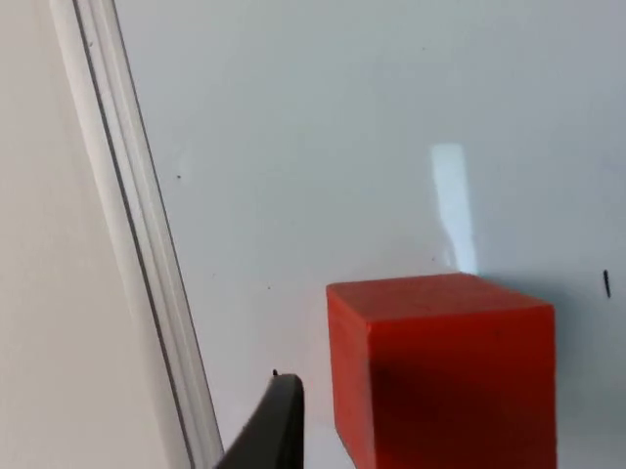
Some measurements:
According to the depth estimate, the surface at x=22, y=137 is 17.8 centimeters from the camera.
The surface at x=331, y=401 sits 20.3 centimeters from the camera.
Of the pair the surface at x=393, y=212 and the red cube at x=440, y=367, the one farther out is the surface at x=393, y=212.
